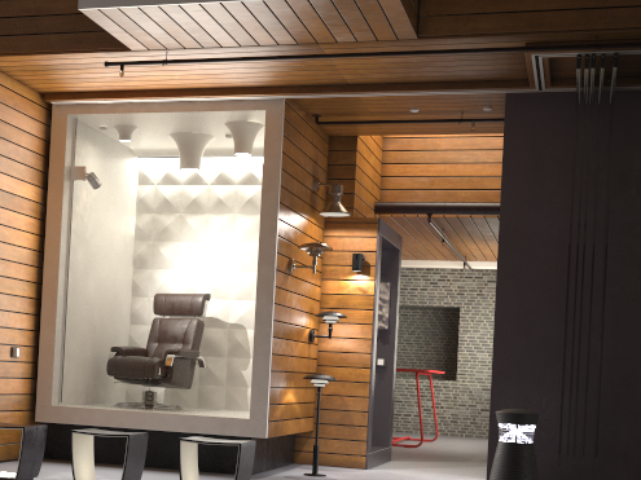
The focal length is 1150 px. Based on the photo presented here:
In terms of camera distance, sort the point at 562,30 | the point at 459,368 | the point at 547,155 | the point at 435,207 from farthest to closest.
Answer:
the point at 459,368, the point at 435,207, the point at 547,155, the point at 562,30

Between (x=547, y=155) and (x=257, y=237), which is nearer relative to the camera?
(x=547, y=155)

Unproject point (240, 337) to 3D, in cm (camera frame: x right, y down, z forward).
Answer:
(-76, 91, 1079)

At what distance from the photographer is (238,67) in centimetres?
857

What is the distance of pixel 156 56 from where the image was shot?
27.3 feet

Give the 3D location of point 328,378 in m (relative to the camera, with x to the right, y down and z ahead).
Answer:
(0.07, 1.14, 9.48)

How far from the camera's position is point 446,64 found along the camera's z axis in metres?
8.33

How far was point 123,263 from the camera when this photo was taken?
10860mm

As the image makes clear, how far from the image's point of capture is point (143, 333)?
11.0 metres

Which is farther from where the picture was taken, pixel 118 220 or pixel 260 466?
pixel 118 220

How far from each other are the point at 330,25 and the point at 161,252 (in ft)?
13.7

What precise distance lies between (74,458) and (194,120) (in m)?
3.46

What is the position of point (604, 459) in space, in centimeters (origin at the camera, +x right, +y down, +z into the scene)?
(206, 161, 851)

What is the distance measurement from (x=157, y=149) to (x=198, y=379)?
88.1 inches

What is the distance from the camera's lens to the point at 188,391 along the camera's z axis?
35.5 ft

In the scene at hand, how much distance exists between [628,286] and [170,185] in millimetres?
4537

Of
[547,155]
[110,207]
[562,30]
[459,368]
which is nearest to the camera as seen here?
[562,30]

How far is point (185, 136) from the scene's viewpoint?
33.5 feet

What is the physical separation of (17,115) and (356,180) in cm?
332

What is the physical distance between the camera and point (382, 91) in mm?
8896

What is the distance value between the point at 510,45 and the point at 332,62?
126 cm

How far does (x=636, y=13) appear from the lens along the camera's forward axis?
748cm

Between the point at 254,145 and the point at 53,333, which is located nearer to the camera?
the point at 53,333
